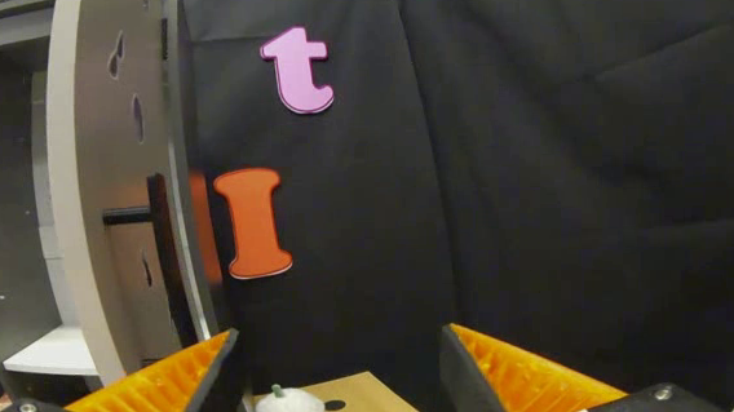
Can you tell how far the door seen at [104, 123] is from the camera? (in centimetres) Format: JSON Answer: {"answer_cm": 20.2}
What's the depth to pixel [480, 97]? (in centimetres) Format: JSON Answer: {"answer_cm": 114.1}
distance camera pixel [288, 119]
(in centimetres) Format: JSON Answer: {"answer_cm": 116.1}
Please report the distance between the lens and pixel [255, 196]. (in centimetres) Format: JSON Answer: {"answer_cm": 111.5}
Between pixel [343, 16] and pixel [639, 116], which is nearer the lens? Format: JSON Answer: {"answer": "pixel [639, 116]"}
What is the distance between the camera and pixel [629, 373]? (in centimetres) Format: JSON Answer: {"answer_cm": 76.8}
